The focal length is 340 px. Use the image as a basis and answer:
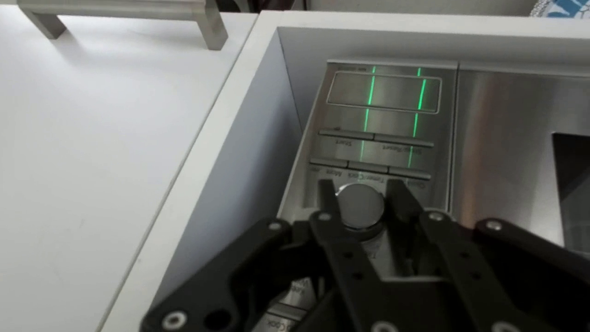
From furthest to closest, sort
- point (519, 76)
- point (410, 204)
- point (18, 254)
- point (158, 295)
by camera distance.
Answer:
point (519, 76)
point (18, 254)
point (158, 295)
point (410, 204)

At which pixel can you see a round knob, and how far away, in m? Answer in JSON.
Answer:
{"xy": [361, 208], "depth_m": 0.165}

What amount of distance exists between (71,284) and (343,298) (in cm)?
16.0

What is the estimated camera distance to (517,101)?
20.0 centimetres

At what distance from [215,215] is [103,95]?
13.0 cm

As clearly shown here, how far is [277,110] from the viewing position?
0.281 meters

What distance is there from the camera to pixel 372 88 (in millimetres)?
223

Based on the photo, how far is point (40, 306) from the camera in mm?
170

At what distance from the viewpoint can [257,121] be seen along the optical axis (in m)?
0.246

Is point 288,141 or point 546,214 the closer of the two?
point 546,214

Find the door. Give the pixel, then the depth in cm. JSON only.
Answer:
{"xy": [502, 152], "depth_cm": 18.5}

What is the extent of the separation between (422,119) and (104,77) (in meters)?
0.232

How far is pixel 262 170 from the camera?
0.873 feet

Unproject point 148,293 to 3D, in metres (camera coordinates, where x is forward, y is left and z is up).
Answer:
(0.162, 0.071, -0.061)

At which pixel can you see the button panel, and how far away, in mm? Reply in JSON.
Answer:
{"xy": [401, 124], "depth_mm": 204}

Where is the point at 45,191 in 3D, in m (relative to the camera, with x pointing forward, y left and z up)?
(0.209, 0.155, -0.015)

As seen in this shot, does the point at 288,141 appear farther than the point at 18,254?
Yes

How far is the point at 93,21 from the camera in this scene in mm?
303

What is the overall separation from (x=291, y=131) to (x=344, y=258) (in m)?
0.236

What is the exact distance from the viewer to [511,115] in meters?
0.196
